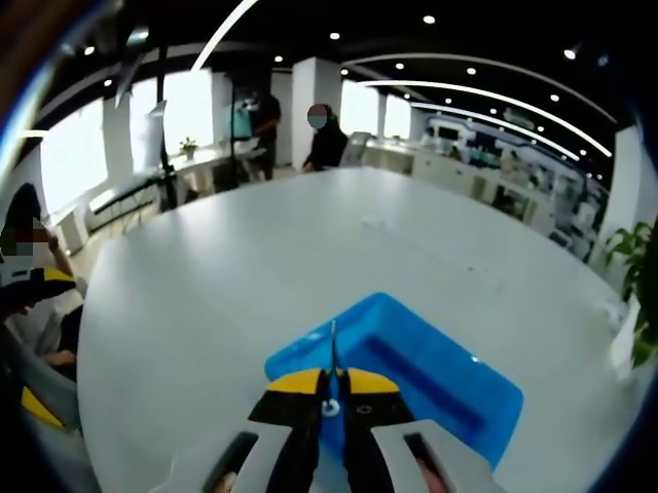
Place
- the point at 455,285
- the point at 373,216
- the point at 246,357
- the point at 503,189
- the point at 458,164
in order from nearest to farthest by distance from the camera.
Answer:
the point at 246,357 < the point at 455,285 < the point at 373,216 < the point at 458,164 < the point at 503,189

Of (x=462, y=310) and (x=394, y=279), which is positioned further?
(x=394, y=279)

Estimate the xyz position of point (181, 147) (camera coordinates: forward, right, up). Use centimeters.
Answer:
(207.1, -197.5, 150.8)

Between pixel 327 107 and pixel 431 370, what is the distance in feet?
6.753

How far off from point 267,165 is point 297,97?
1.970m

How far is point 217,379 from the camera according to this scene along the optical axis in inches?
6.40

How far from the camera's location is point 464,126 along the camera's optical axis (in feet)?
13.104

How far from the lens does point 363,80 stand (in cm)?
363.4

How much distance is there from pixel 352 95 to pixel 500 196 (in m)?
3.825

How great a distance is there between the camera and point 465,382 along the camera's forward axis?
13.9 cm

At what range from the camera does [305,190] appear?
0.622 meters

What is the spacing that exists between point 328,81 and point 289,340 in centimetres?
410.5

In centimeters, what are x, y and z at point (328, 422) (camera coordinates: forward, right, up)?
(13.8, -0.2, -12.7)

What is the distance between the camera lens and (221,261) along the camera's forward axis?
31.5 cm

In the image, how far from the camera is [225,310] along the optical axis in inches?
9.24

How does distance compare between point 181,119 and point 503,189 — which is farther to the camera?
point 503,189

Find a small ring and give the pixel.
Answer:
(331, 408)

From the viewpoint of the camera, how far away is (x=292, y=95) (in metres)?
3.342
